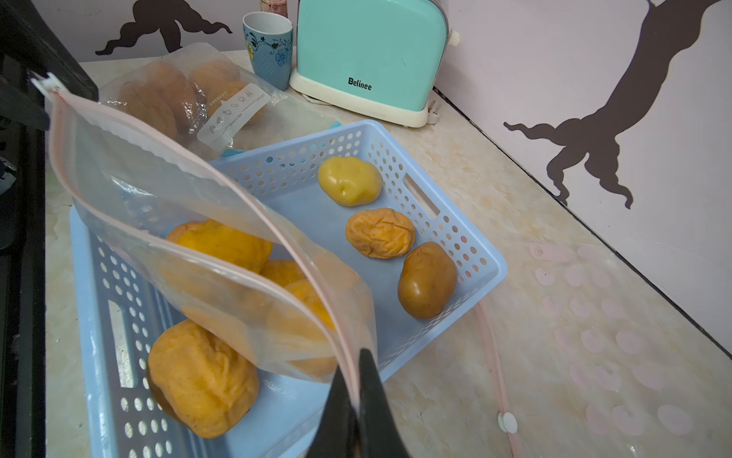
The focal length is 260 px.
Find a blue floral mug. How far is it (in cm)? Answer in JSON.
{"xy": [273, 70], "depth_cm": 45.7}
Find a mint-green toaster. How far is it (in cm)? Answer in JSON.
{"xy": [370, 45], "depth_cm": 41.2}
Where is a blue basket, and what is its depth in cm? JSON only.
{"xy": [126, 313], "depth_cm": 21.1}
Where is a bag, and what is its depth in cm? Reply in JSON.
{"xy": [207, 102], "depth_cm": 37.8}
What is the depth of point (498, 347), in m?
0.30
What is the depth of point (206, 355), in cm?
20.0
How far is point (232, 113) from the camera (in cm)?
37.2
